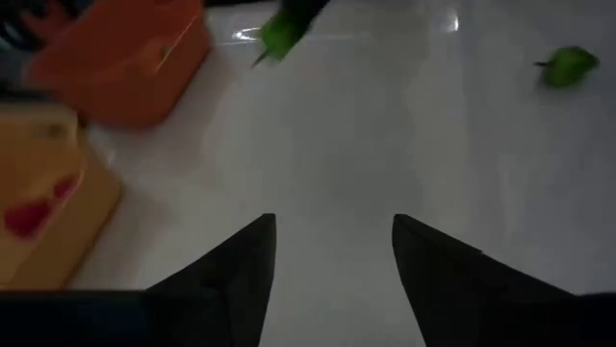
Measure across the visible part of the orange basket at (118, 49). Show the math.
Real size ≈ 16.2 cm
Edge pixels: (78, 20), (185, 85)
Size in the image = √((185 − 78)² + (85 − 20)²) = 125 px
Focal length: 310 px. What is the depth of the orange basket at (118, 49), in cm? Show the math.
Depth = focal length × real size / size in the image = 310 × 16.2 / 125 = 40.2 cm
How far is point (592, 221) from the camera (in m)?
0.206
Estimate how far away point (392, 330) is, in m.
0.199
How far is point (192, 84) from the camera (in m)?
0.404
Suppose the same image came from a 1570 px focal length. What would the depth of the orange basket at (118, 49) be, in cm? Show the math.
Depth = focal length × real size / size in the image = 1570 × 16.2 / 125 = 203.5 cm
